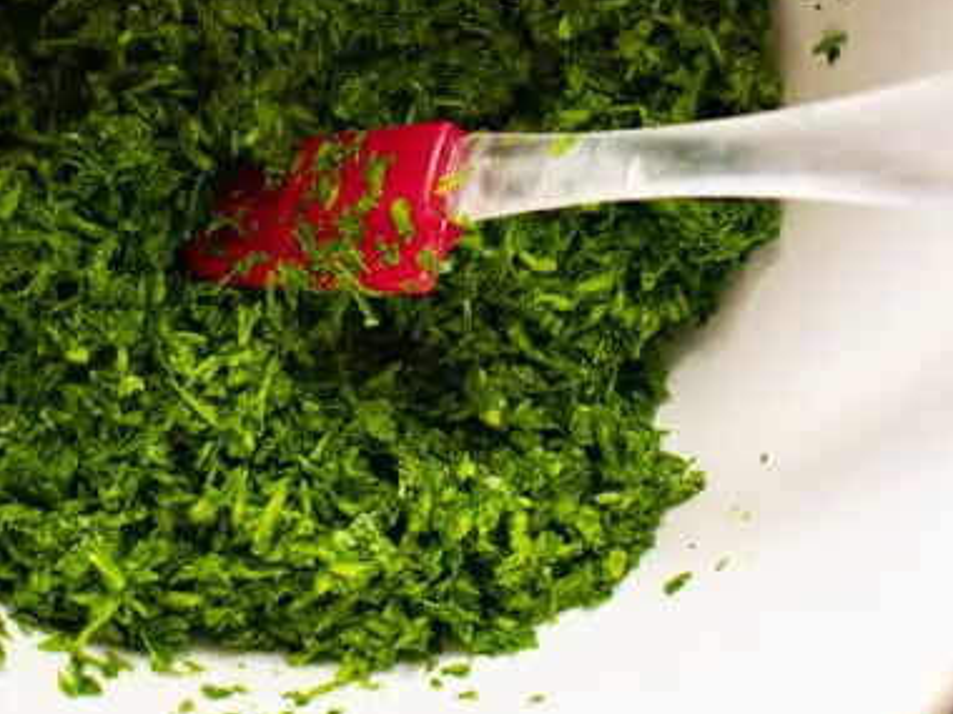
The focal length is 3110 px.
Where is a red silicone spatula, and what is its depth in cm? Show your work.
Location: (344, 211)
Endpoints: (189, 254), (460, 176)
Size in pixels = sqrt((460 - 189)^2 + (254 - 176)^2) = 282 px
Real size ≈ 5.0 cm
Distance from the camera = focal length * real size / size in pixels = 3110 * 5.0 / 282 = 55.1 cm
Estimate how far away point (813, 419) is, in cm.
53.1
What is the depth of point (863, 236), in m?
0.532
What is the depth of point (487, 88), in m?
0.564
